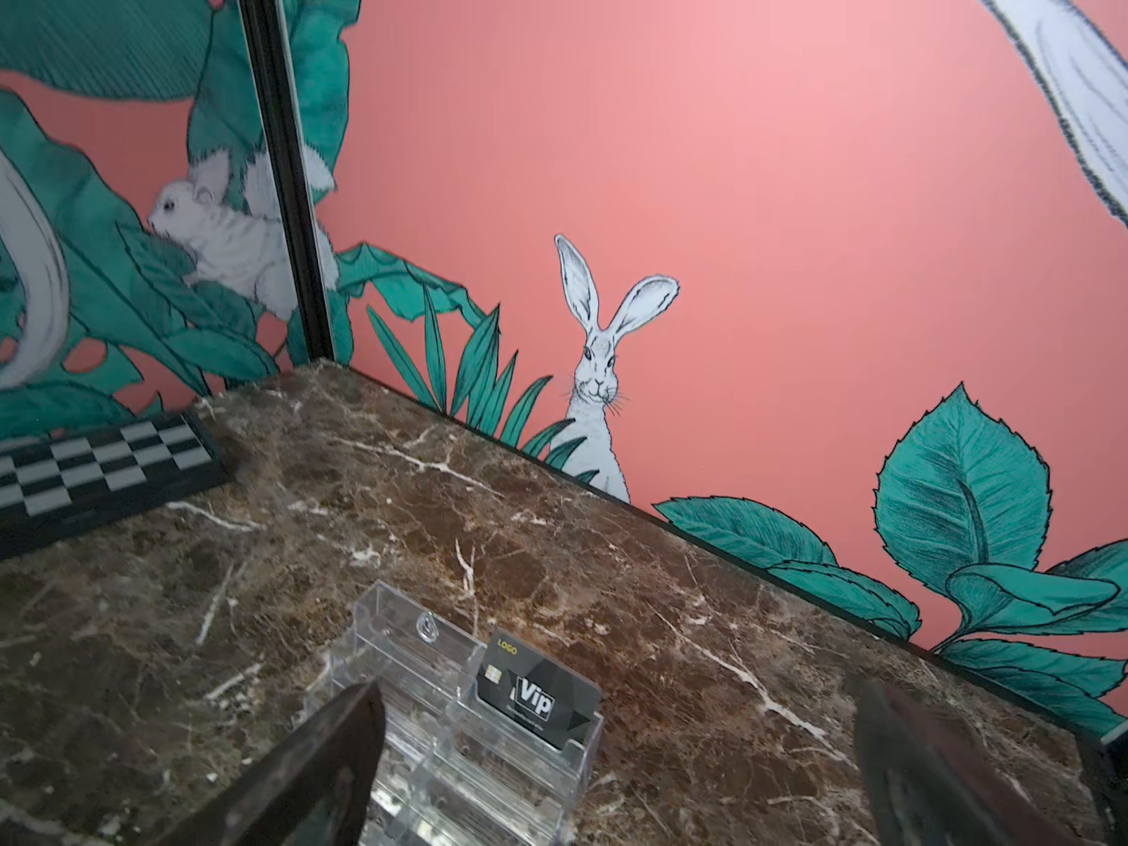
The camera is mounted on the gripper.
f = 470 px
Is the black credit card narrow enough to fit between gripper fingers that open to 3 in? (yes/no)
Answer: yes
Camera-relative depth: does the black-and-white chequered board at (59, 486) move closer or farther to get to the black credit card?
Answer: closer
From the viewpoint of the camera, is the black-and-white chequered board at (59, 486) to the right or left of the black credit card?
Answer: left
Image question: is the black-and-white chequered board at (59, 486) up or down from the black credit card?
Answer: up
